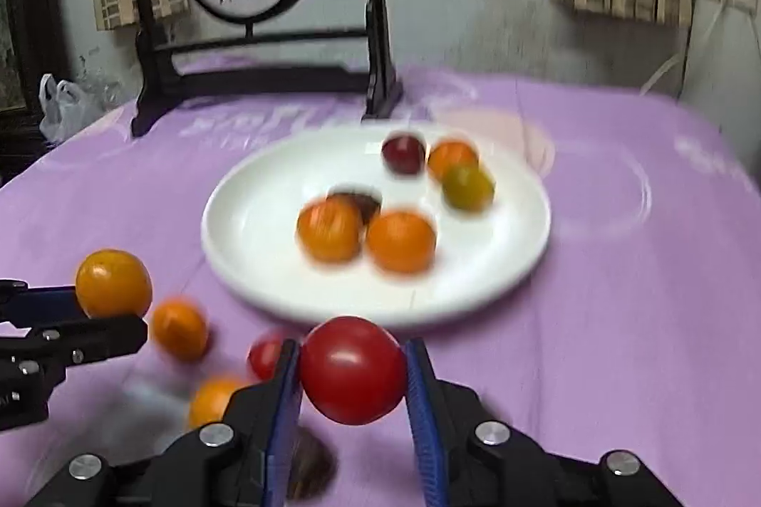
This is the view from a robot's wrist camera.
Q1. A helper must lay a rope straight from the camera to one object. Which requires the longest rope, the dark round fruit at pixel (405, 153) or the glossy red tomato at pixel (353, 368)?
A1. the dark round fruit

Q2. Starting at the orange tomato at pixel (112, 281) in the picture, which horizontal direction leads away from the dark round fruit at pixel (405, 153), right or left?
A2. left

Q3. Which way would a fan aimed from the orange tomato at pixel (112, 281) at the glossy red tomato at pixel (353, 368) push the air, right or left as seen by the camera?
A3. right

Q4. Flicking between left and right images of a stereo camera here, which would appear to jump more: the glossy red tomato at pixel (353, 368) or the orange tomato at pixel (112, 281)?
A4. the glossy red tomato

